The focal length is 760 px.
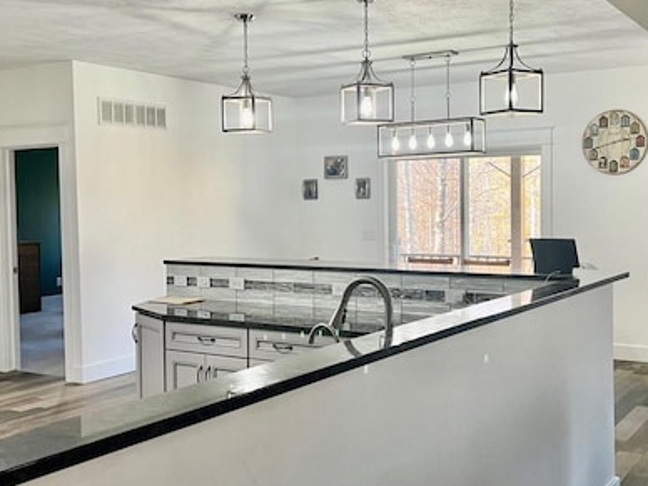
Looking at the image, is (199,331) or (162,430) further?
(199,331)

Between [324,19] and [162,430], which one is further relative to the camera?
[324,19]

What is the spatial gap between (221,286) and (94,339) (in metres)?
2.08

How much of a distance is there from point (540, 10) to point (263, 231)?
456cm

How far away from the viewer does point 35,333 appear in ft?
29.6

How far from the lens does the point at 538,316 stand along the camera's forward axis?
2894 millimetres

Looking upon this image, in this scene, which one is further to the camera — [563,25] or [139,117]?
[139,117]

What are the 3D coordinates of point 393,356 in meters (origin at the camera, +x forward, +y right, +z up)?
(2.06, 0.19, -0.31)

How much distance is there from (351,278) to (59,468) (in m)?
3.14

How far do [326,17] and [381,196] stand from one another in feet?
12.1

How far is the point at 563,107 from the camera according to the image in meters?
6.92

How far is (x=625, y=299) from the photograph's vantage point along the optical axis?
22.1ft

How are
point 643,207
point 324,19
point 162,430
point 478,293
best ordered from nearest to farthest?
point 162,430 < point 478,293 < point 324,19 < point 643,207

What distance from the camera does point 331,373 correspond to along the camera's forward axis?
1.82 m

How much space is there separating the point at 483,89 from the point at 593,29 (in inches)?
52.3

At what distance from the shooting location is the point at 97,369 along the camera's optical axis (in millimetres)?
6464

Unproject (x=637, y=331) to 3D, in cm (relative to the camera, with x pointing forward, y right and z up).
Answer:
(671, 285, -80)

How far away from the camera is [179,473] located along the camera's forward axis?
1449mm

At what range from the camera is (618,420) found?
497 cm

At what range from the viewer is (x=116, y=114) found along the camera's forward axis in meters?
6.59

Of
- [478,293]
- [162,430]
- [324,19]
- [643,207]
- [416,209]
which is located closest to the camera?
[162,430]

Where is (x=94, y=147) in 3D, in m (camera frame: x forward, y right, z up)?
(6.37, -1.89, 0.79)

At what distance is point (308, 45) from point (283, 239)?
11.2 ft
